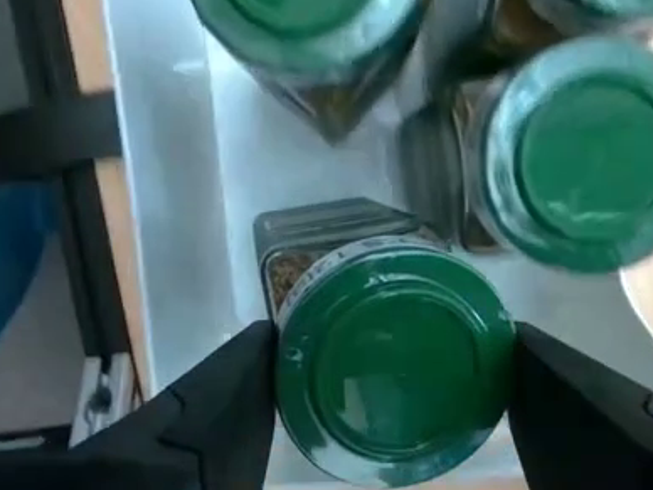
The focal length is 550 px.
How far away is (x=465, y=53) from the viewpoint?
0.14 meters

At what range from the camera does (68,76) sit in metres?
0.21

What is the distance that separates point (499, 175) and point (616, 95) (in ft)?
0.08

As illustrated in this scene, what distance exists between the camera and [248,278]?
217mm

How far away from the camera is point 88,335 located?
0.22 m

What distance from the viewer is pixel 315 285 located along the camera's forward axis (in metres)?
0.09

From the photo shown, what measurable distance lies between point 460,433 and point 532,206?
0.140 ft

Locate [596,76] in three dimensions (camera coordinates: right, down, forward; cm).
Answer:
(4.9, -3.0, 9.7)

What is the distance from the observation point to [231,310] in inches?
8.57

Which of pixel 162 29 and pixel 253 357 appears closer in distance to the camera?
pixel 253 357

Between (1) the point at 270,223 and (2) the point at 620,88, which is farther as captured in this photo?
(1) the point at 270,223

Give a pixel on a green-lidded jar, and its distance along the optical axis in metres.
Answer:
(392, 361), 0.090 metres

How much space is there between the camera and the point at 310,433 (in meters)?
0.09

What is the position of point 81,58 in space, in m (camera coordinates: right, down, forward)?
(-0.093, -0.071, 0.209)

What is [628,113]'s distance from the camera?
97 mm

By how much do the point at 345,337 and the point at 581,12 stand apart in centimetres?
7.6

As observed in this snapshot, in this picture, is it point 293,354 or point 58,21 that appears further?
point 58,21

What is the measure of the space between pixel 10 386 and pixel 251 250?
3.300ft
